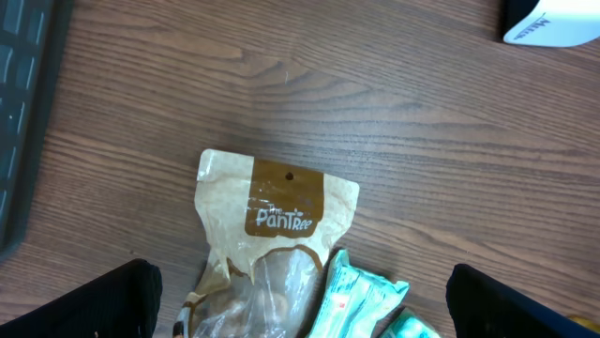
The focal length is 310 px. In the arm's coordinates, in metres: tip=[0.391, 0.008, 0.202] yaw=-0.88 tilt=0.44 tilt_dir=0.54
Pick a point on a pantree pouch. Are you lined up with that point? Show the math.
Pantree pouch: at (276, 207)
Spot straight below the gripper: (285, 206)
Gap right in the image ≈ -0.008 m
Gap up in the image ≈ -0.001 m
Image right, in the arm's axes = (cos(yaw), sin(yaw)) = (cos(-0.88), sin(-0.88)) = (0.637, -0.771)
Image up, in the arm's axes = (-sin(yaw), cos(yaw)) = (0.771, 0.637)
Move = gap right * image right + gap up * image up = -0.008 * (0.637, -0.771) + (-0.001) * (0.771, 0.637) = (-0.006, 0.006) m
New position = tip + move = (0.391, 0.008) + (-0.006, 0.006) = (0.385, 0.014) m
Length of the move = sqrt((-0.006)^2 + 0.006^2) = 0.008 m
Lined up (within 0.02 m)? 0.008 < 0.02, so yes
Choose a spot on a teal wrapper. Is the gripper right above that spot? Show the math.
Teal wrapper: at (361, 297)
Spot straight below the gripper: (285, 206)
Gap right in the image ≈ 0.070 m
Gap up in the image ≈ -0.084 m
Image right, in the arm's axes = (cos(yaw), sin(yaw)) = (cos(-0.88), sin(-0.88)) = (0.637, -0.771)
Image up, in the arm's axes = (-sin(yaw), cos(yaw)) = (0.771, 0.637)
Move = gap right * image right + gap up * image up = 0.070 * (0.637, -0.771) + (-0.084) * (0.771, 0.637) = (-0.020, -0.107) m
New position = tip + move = (0.391, 0.008) + (-0.020, -0.107) = (0.371, -0.099) m
Length of the move = sqrt((-0.020)^2 + (-0.107)^2) = 0.109 m
Lined up (within 0.02 m)? 0.109 >= 0.02, so no
